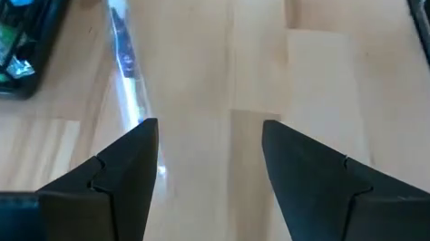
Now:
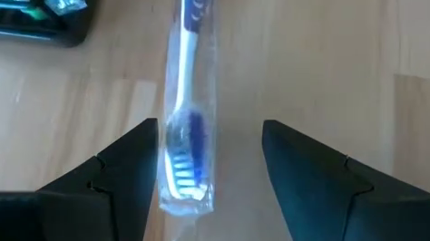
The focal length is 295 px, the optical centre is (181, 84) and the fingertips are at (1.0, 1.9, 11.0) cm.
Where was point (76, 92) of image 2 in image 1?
[25, 130]
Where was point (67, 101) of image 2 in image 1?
[18, 136]
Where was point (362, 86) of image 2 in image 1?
[211, 118]
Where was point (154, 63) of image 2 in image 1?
[79, 109]
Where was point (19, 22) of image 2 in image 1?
out of view
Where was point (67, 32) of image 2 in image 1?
[21, 89]
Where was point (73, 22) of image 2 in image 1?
[26, 83]
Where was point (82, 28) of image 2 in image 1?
[31, 87]
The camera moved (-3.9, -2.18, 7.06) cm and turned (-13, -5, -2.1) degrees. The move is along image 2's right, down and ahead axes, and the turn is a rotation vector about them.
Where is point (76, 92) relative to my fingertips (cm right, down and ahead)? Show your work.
In image 1: (25, 130)
Lens distortion: small
Corrected for the turn = (25, 130) rotated by (13, 5, 2.1) degrees = (57, 57)
Disparity in y = 57 − 92 = -35 px
Pixels from centre = 57 − 84 = -27 px
Depth = (focal length × move down − pixels from centre × move ahead) ÷ disparity = (295 × (-2.18) − (-27) × 7.06) ÷ (-35) = (-643.1 − (-190.62)) ÷ (-35) = -452.48 ÷ (-35) = 12.9 cm
Right of the camera = (x − centre x) × depth ÷ focal length = (76 − 181) × 12.9 ÷ 295 = -4.6 cm
Down from the camera = (y − centre y) × depth ÷ focal length = (92 − 84) × 12.9 ÷ 295 = 0.3 cm
Offset = (right, down, depth) − fingertips = (-4.6, 0.3, 12.9) − (1.0, 1.9, 11.0) = (-5.6, -1.6, 1.9) cm
Between the fingers? no
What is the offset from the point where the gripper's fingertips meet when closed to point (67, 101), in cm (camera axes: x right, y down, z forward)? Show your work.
In image 1: (18, 136)
Lens distortion: small
Corrected for the turn = (18, 136) rotated by (13, 5, 2.1) degrees = (51, 63)
Disparity in y = 63 − 101 = -38 px
Pixels from centre = 63 − 84 = -21 px
Depth = (focal length × move down − pixels from centre × move ahead) ÷ disparity = (295 × (-2.18) − (-21) × 7.06) ÷ (-38) = (-643.1 − (-148.26)) ÷ (-38) = -494.84 ÷ (-38) = 13.0 cm
Right of the camera = (x − centre x) × depth ÷ focal length = (67 − 181) × 13.0 ÷ 295 = -5.0 cm
Down from the camera = (y − centre y) × depth ÷ focal length = (101 − 84) × 13.0 ÷ 295 = 0.7 cm
Offset = (right, down, depth) − fingertips = (-5.0, 0.7, 13.0) − (1.0, 1.9, 11.0) = (-6.0, -1.2, 2.0) cm
Between the fingers? no
